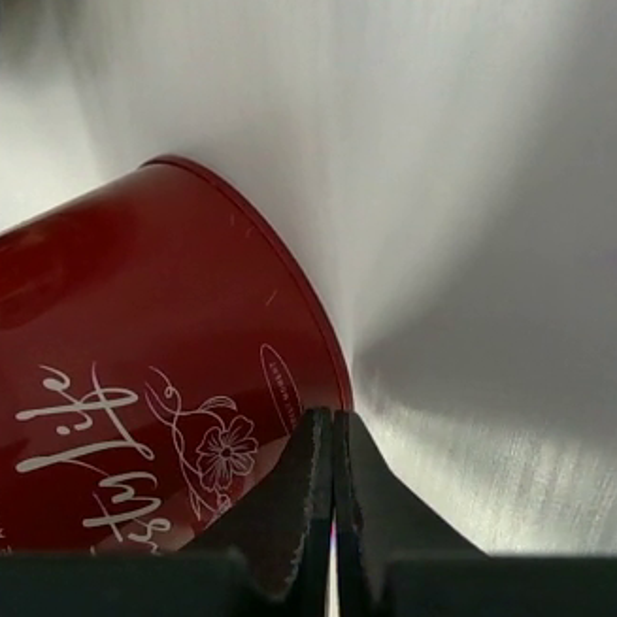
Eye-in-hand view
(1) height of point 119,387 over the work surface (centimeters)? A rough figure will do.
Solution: 4 cm
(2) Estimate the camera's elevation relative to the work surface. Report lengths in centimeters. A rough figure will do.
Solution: 7 cm
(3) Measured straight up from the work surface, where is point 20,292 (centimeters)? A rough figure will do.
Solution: 5 cm
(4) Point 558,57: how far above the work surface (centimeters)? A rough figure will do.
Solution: 0 cm
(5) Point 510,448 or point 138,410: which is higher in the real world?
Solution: Point 138,410
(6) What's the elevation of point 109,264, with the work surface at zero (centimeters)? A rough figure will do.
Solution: 3 cm
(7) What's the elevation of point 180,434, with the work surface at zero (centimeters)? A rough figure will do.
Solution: 4 cm
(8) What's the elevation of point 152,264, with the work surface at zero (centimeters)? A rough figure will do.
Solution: 2 cm
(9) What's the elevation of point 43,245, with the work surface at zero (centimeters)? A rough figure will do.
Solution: 4 cm
